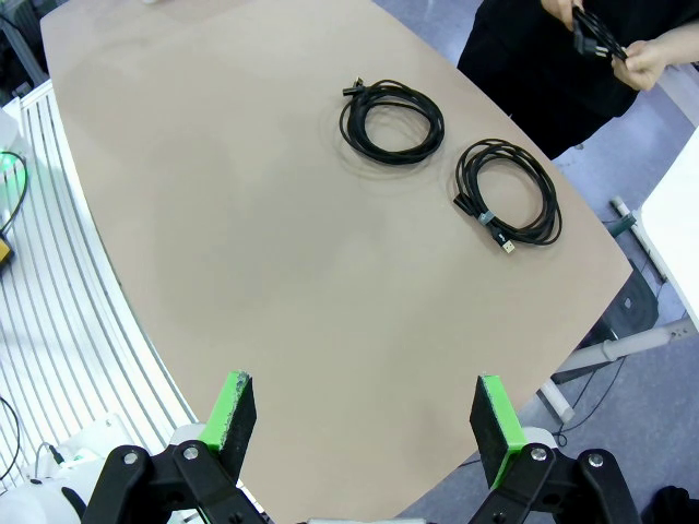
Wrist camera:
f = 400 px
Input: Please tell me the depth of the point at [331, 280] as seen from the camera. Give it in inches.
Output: about 17.6 in
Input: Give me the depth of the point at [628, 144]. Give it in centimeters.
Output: about 182.1 cm
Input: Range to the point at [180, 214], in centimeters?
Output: about 45.5 cm
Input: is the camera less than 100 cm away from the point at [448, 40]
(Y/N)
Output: N
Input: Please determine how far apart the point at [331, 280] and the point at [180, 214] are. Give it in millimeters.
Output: about 206 mm
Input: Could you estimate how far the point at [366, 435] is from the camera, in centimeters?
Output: about 39.6 cm
